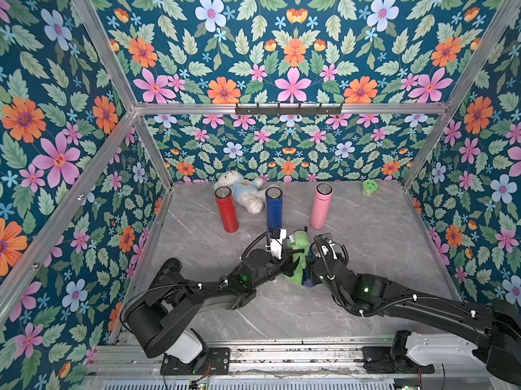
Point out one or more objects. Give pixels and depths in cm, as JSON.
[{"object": "red thermos", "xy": [225, 199], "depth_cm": 89.0}, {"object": "white teddy bear plush", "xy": [247, 193], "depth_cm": 107.8}]
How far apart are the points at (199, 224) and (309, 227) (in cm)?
47.4
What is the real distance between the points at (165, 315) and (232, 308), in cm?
20.8
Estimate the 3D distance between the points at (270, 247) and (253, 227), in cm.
32.5
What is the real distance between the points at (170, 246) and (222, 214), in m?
0.253
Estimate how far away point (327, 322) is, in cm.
82.9
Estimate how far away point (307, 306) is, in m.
0.871
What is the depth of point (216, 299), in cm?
54.4
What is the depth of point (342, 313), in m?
0.846
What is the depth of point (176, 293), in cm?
50.5
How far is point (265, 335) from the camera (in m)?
0.804
